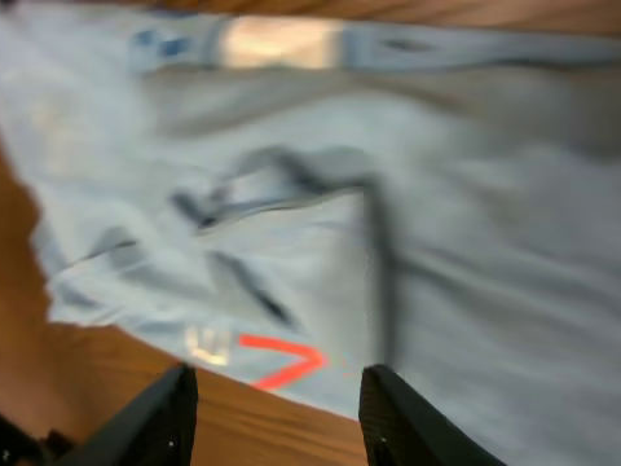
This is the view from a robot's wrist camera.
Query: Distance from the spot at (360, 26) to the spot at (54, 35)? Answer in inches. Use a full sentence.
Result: Measured point to point, the spot at (54, 35) and the spot at (360, 26) are 6.1 inches apart.
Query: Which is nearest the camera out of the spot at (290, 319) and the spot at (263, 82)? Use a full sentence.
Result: Of the spot at (290, 319) and the spot at (263, 82), the shallower in depth is the spot at (263, 82).
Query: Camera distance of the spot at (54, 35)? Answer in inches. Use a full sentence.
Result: Along the camera's viewing axis, the spot at (54, 35) is 7.8 inches out.
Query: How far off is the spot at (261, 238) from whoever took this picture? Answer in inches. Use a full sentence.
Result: The distance between the lens and the spot at (261, 238) is 7.4 inches.
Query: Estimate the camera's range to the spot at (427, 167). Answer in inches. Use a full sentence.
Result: The depth of the spot at (427, 167) is 6.2 inches.
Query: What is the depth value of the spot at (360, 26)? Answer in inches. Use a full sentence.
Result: From where the picture was taken, the spot at (360, 26) is about 5.9 inches away.
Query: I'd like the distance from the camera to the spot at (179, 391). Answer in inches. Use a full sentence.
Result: The scene depth at the spot at (179, 391) is 3.2 inches.
